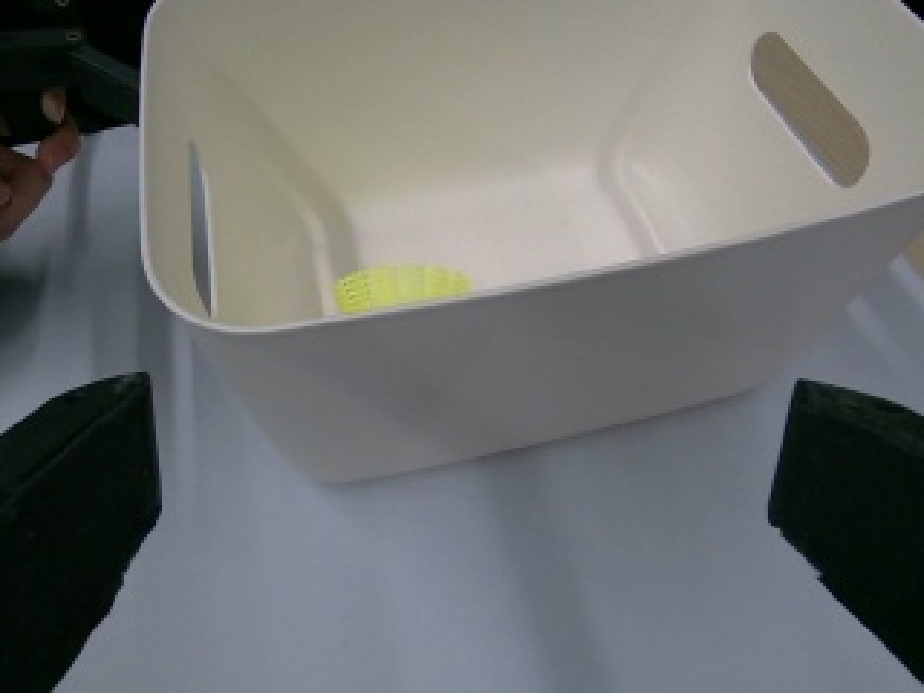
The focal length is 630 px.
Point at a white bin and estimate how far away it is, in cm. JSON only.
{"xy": [541, 218], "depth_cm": 36.2}
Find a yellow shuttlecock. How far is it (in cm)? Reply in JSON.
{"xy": [399, 287], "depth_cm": 29.7}
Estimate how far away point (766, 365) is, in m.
0.263
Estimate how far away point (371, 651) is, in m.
0.254
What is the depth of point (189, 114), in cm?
25.8
